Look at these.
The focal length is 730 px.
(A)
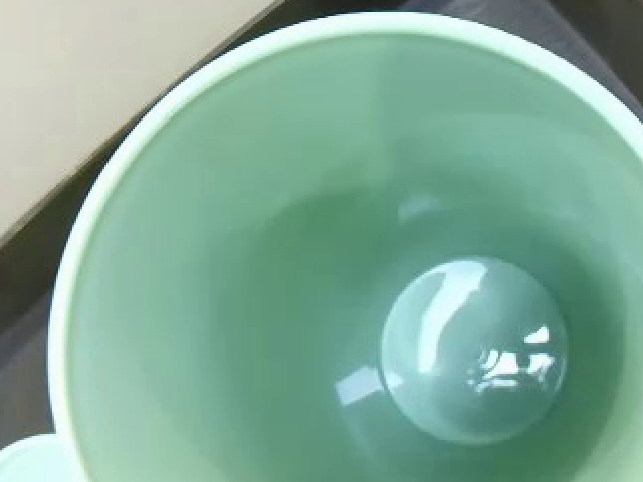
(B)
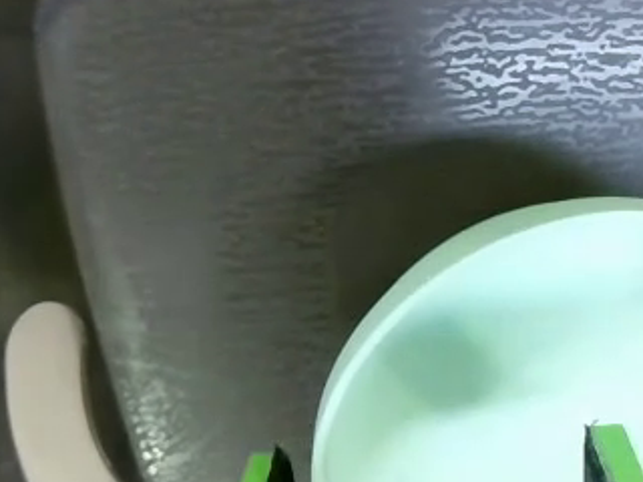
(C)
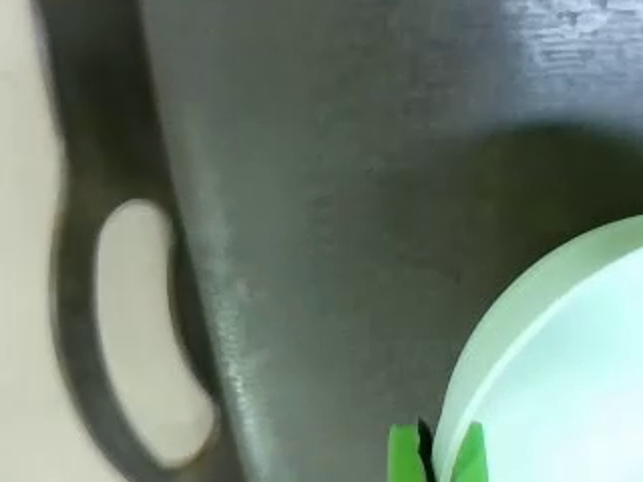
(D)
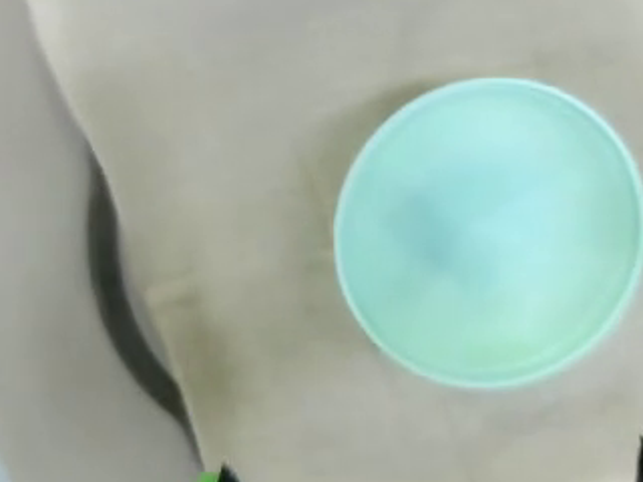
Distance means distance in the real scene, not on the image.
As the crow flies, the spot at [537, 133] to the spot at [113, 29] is 17.4cm.
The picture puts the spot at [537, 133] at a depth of 26.6cm.
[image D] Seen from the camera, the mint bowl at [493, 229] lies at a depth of 29.1cm.
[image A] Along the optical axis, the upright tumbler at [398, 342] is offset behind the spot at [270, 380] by 4.6cm.
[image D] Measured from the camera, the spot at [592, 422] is 31.5cm away.
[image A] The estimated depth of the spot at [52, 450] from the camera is 21.6cm.
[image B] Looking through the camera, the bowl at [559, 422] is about 18.3cm away.
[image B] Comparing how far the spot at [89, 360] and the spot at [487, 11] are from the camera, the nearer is the spot at [487, 11].
